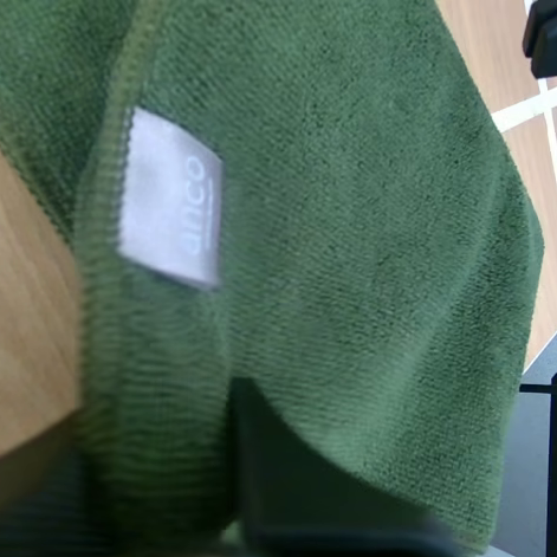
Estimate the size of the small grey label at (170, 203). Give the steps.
Real span ≈ 3.3 cm
Endpoints: (168, 276), (174, 123)
Apparent span = √((174 - 168)² + (276 - 123)²) = 153 px
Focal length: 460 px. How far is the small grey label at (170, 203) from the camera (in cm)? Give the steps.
Depth = focal length × real span / apparent span = 460 × 3.3 / 153 = 9.9 cm
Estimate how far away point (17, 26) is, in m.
0.10
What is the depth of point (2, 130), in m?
0.10
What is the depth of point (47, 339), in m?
0.12
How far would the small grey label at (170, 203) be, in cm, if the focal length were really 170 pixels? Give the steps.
Depth = focal length × real span / apparent span = 170 × 3.3 / 153 = 3.7 cm
